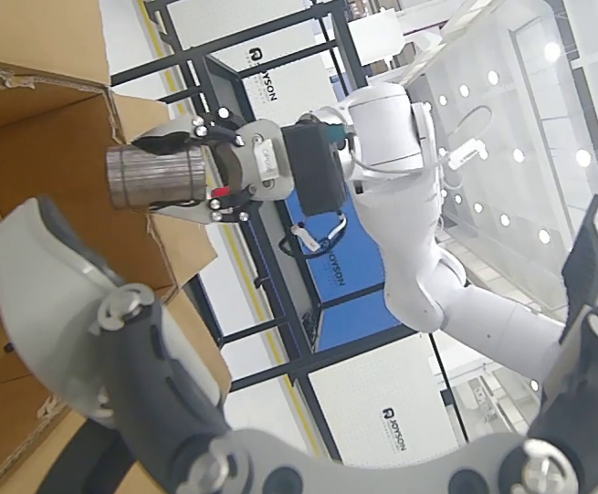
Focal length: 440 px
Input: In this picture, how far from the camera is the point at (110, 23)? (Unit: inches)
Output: 97.6 inches, roughly.
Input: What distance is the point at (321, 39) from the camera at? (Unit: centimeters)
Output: Around 304.1 centimeters.
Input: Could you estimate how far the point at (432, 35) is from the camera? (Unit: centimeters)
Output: The depth is 538.7 centimeters.
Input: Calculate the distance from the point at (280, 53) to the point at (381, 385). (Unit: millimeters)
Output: approx 2645 millimeters
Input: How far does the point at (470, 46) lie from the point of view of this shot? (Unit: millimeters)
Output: It's roughly 5511 millimeters from the lens.
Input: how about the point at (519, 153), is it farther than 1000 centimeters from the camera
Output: No.
